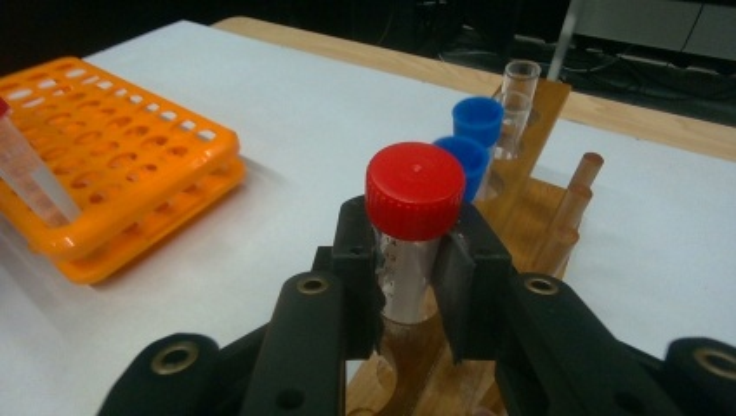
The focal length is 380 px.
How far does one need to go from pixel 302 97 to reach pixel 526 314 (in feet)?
1.167

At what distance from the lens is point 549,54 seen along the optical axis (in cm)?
182.1

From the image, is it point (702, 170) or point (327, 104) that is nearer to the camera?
point (702, 170)

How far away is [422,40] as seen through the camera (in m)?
1.688

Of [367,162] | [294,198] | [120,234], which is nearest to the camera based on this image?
[120,234]

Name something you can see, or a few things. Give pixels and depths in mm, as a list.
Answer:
- red-capped tube (412, 215): 65 mm

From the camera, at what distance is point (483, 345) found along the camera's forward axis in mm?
78

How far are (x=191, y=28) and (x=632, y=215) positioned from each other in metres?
0.571

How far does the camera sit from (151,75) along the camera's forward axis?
428 millimetres

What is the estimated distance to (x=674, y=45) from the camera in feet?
4.219

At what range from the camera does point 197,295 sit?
21.8 centimetres

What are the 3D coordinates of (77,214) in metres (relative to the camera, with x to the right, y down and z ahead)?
(-0.154, 0.004, 0.198)

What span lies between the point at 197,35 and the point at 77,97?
0.253 meters

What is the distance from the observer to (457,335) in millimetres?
79

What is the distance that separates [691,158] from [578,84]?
1566 millimetres

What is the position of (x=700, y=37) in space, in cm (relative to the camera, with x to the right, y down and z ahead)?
(109.7, -56.1, 123.7)

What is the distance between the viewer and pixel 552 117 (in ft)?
0.612

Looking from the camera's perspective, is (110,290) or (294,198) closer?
(110,290)
